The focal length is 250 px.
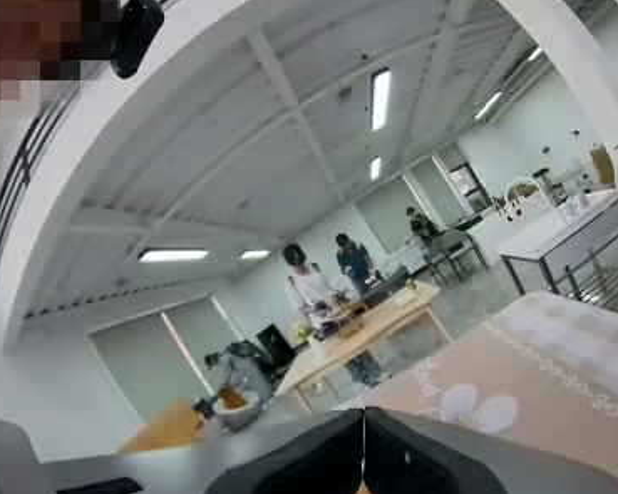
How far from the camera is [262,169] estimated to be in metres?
3.304

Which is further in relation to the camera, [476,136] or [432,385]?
[476,136]

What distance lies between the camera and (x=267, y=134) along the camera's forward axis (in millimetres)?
2722

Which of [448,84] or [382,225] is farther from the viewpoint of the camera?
[382,225]

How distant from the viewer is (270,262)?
4.819 m

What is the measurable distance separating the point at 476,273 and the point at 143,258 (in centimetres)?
451.3

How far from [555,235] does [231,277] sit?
187.50 inches

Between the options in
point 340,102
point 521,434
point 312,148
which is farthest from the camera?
point 312,148

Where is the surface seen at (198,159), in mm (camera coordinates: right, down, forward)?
(-1094, -864, 2469)

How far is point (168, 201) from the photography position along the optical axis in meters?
2.728

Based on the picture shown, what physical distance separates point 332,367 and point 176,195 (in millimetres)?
2402

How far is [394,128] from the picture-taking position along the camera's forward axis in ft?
13.897

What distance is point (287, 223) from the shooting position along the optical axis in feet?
15.804

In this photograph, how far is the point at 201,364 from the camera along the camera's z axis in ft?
14.085

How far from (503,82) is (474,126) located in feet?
3.487

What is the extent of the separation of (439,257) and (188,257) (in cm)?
381.9

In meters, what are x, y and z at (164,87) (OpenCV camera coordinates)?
(-0.853, -0.927, 1.336)

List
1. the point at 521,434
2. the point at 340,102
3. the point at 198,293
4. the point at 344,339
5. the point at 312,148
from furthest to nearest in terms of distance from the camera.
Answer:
the point at 198,293 > the point at 312,148 > the point at 340,102 > the point at 344,339 > the point at 521,434

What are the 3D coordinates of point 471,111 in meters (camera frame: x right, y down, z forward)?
(3.108, -2.887, 4.248)

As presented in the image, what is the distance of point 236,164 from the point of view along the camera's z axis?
292.6cm

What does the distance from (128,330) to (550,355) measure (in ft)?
16.072

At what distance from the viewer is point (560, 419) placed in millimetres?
139

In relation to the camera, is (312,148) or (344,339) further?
(312,148)
